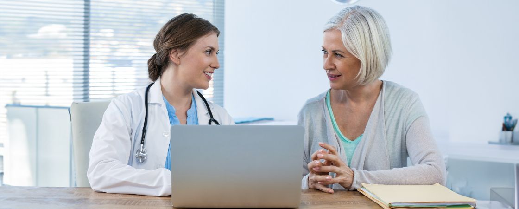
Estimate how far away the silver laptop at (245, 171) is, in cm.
107.5
